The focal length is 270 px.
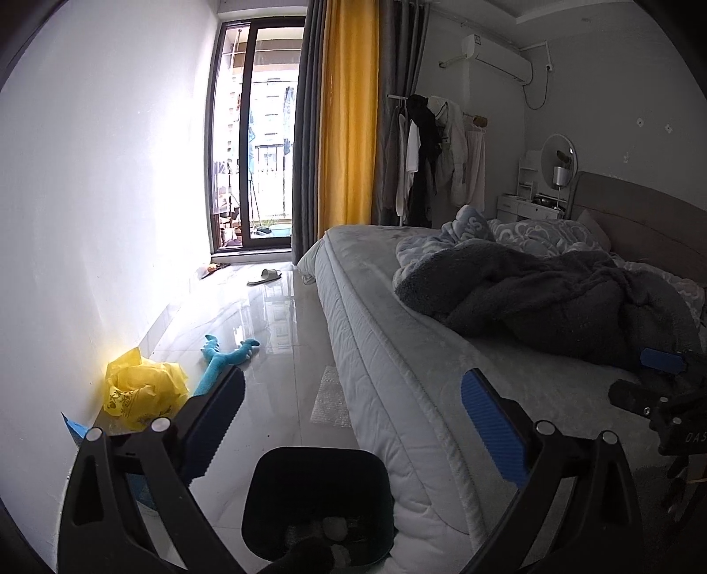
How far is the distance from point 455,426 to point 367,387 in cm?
21.1

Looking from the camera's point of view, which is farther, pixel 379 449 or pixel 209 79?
pixel 209 79

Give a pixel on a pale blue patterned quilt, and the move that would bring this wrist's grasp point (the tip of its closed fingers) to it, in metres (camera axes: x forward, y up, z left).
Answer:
(530, 232), offset (0.815, 0.289, -0.755)

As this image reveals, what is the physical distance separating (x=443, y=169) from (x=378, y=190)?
0.573 m

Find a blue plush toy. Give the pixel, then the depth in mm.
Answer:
(221, 358), 975 mm

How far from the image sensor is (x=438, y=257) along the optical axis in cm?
48.2

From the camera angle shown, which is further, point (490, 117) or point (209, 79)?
point (490, 117)

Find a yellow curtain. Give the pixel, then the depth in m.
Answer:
[347, 115], 1.698 m

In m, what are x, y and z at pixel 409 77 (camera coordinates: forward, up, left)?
(1.670, 1.762, -0.477)

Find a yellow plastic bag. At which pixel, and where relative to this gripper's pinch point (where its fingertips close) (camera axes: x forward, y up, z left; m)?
[142, 389], offset (0.498, -0.269, 0.660)

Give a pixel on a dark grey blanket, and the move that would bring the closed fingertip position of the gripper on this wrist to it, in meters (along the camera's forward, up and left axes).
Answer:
(544, 300), offset (0.266, 0.021, -0.343)

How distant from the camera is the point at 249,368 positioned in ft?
3.306

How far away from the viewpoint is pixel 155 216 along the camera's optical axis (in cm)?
111.2

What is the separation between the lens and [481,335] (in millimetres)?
461

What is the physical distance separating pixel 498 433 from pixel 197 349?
127.0 cm

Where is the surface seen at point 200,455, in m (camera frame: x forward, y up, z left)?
(0.065, -0.052, 0.048)

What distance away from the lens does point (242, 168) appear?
1995 mm

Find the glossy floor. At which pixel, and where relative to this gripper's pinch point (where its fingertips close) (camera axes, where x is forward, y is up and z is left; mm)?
(274,353), offset (973, -224, 326)

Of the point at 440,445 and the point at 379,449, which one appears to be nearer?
the point at 440,445

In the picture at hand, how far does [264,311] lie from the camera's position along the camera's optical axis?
1435 millimetres

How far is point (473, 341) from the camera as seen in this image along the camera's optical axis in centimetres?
45.2

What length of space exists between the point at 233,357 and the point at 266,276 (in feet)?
2.993

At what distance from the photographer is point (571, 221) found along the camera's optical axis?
1.320m
